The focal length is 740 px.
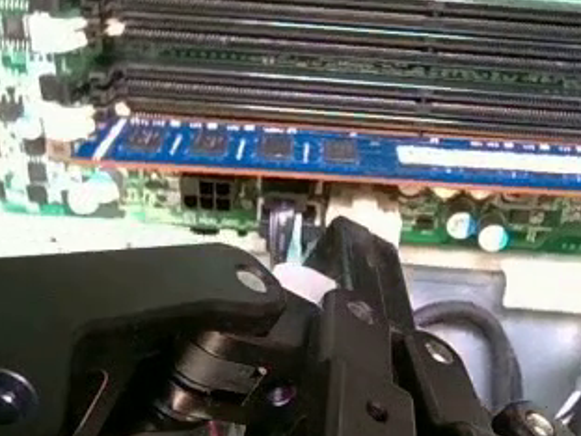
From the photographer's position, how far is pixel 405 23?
17.9cm

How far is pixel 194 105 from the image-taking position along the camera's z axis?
0.191 m

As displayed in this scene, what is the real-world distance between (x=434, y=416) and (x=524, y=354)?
5.82 inches

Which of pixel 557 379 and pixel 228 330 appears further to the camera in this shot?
pixel 557 379

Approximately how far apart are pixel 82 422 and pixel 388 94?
0.395 feet

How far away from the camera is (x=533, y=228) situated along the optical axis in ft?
0.668

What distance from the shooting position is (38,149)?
0.678 feet

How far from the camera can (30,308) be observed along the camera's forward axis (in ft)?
0.268

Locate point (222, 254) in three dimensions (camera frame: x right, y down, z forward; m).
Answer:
(-0.011, 0.006, 0.116)

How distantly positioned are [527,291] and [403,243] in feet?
0.138

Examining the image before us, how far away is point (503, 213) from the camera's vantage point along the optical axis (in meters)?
0.202

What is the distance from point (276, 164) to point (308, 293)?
0.043m

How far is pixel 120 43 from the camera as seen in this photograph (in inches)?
7.33

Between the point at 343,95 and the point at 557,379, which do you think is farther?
the point at 557,379

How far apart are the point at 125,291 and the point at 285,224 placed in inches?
3.61

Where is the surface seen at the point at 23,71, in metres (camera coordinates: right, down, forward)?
(-0.069, -0.037, 0.197)

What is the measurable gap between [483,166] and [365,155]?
2.7 cm

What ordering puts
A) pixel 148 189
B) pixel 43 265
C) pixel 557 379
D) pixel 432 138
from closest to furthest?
1. pixel 43 265
2. pixel 432 138
3. pixel 148 189
4. pixel 557 379

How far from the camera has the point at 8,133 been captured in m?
0.205

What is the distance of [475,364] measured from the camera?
24.1cm

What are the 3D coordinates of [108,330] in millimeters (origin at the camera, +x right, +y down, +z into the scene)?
(-21, 13, 87)

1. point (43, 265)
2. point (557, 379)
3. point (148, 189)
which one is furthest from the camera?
point (557, 379)

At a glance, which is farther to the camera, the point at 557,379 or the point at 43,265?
the point at 557,379
